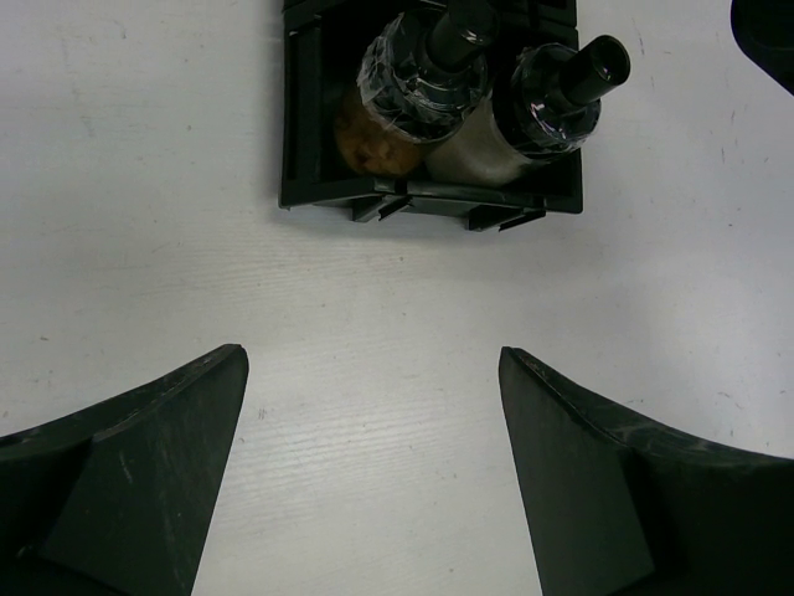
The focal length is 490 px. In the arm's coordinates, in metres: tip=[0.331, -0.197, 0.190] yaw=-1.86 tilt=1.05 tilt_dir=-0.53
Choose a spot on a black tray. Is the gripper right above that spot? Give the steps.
Black tray: at (329, 34)
Where the gripper would land: (275, 359)
Error right in the image ≈ 0.017 m
Error up in the image ≈ 0.197 m
Image right, in the arm's axes = (cos(yaw), sin(yaw)) = (cos(-1.86), sin(-1.86)) = (-0.285, -0.958)
Image up, in the arm's axes = (-sin(yaw), cos(yaw)) = (0.958, -0.285)
Move = error right × image right + error up × image up = 0.017 × (-0.285, -0.958) + 0.197 × (0.958, -0.285) = (0.184, -0.072) m
New position = tip + move = (0.331, -0.197) + (0.184, -0.072) = (0.515, -0.269) m
Length of the move = √(0.184² + (-0.072)²) = 0.198 m
Lined up (within 0.02 m)? 0.198 ≥ 0.02, so no
